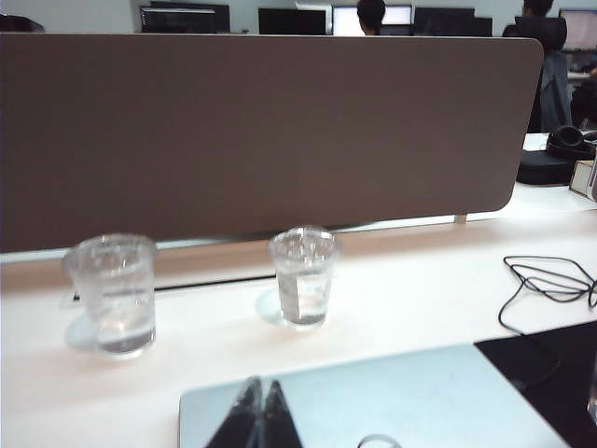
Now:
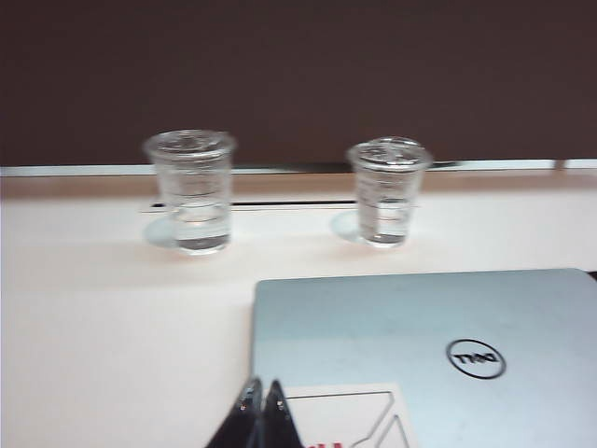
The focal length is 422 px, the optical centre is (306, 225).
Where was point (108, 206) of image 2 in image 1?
[26, 303]
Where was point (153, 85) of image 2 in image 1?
[69, 172]
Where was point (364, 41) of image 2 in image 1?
[277, 124]
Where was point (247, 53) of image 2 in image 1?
[165, 138]
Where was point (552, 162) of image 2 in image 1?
[452, 217]
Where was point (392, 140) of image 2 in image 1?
[305, 231]
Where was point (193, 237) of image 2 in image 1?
[117, 339]
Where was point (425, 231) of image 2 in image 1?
[343, 306]
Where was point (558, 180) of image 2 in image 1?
[458, 234]
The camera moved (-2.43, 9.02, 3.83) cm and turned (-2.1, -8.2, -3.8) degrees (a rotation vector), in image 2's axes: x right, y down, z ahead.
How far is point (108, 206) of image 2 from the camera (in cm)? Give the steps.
In image 1: (26, 303)
Lens distortion: small
Corrected for the turn = (26, 303) rotated by (2.1, 8.2, 3.8) degrees = (103, 266)
Disparity in y = 266 - 206 = 60 px
Pixels from centre = 266 - 225 = 41 px
Depth = (focal length * move down - pixels from centre * move ahead) / disparity = (422 * 9.02 - 41 * 3.83) / 60 = (3806.44 - 157.03) / 60 = 3649.41 / 60 = 60.8 cm
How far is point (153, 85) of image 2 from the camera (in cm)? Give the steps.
In image 1: (69, 172)
Lens distortion: small
Corrected for the turn = (69, 172) rotated by (2.1, 8.2, 3.8) degrees = (146, 147)
Disparity in y = 147 - 85 = 62 px
Pixels from centre = 147 - 225 = -78 px
Depth = (focal length * move down - pixels from centre * move ahead) / disparity = (422 * 9.02 - (-78) * 3.83) / 62 = (3806.44 - (-298.74)) / 62 = 4105.18 / 62 = 66.2 cm
